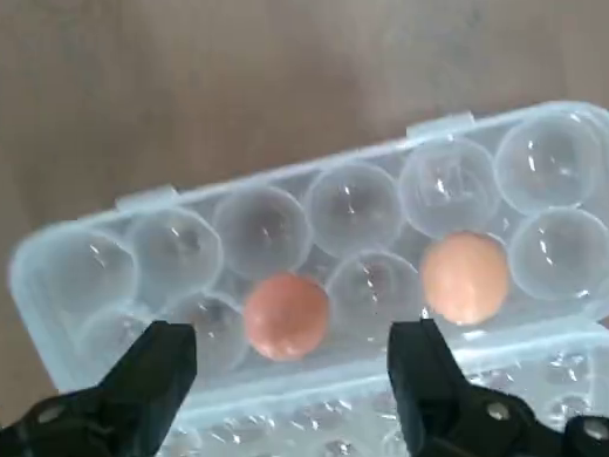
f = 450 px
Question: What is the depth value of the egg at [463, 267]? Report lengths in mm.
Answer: 212 millimetres

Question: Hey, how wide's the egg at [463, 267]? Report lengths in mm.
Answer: 40 millimetres

